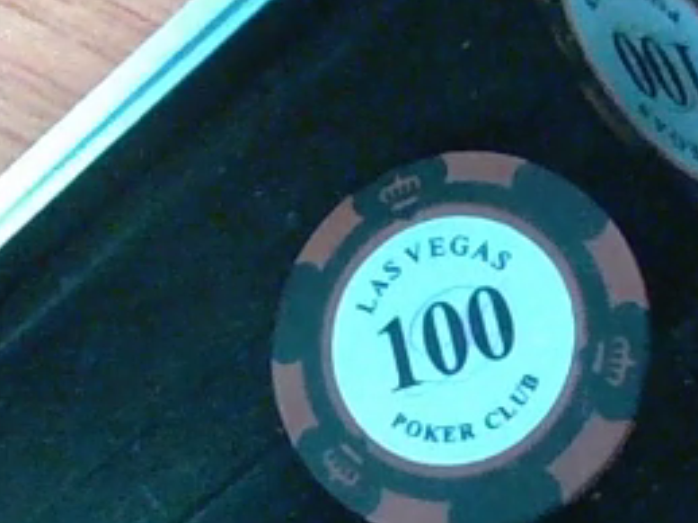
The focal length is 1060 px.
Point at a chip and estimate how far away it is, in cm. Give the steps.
Position in the image: (462, 338)
Edges: (273, 346), (648, 346)
Size in pixels = 648 - 273 = 375 px
Physical size ≈ 3.9 cm
Depth = focal length × physical size / size in pixels = 1060 × 3.9 / 375 = 11.0 cm
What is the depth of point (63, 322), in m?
0.12
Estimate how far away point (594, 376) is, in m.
0.10
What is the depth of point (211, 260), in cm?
11.5
